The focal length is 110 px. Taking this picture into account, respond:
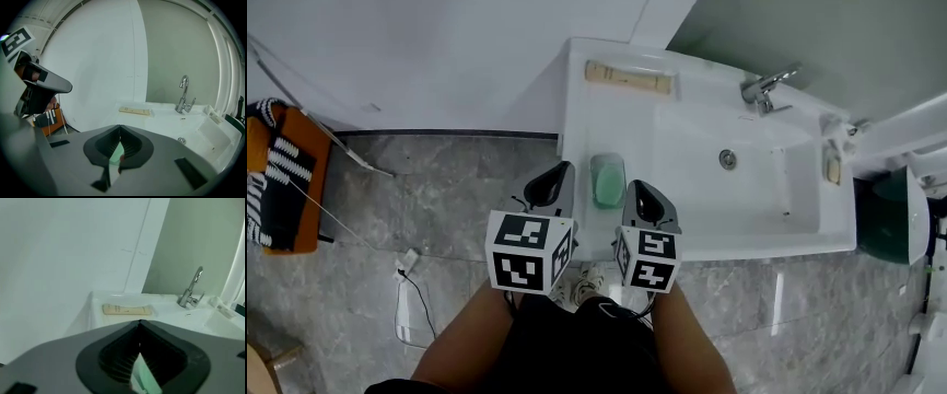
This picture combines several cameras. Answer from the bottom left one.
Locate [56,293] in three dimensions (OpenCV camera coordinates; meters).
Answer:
(-0.260, 0.001, 0.424)

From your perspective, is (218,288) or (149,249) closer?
(149,249)

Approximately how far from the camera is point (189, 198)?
1.571 ft

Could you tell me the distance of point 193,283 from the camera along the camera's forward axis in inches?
20.36

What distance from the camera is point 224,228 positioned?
70.3 centimetres

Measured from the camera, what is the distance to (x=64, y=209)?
276 millimetres

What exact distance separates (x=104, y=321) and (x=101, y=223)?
1.117ft

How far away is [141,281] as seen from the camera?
50.0cm

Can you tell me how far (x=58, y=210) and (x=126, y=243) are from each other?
0.270 meters

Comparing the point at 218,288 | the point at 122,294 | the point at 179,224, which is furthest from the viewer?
the point at 218,288

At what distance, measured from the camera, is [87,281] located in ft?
1.420

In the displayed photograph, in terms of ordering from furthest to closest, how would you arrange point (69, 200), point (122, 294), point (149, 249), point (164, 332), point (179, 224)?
point (179, 224) > point (122, 294) > point (149, 249) > point (69, 200) > point (164, 332)

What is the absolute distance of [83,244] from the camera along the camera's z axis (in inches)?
13.95

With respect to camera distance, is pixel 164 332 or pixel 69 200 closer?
pixel 164 332

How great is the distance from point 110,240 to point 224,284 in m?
1.688

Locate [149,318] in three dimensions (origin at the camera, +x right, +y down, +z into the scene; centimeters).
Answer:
(11.5, 9.6, 47.2)

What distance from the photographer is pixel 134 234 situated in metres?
0.378

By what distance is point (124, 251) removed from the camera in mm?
405

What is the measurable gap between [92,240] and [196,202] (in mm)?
819

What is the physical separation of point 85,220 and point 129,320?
0.395 meters

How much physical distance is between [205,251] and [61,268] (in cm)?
107.4

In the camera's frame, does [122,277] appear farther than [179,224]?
No

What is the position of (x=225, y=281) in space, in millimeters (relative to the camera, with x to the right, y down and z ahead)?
(1442, -125, 1168)
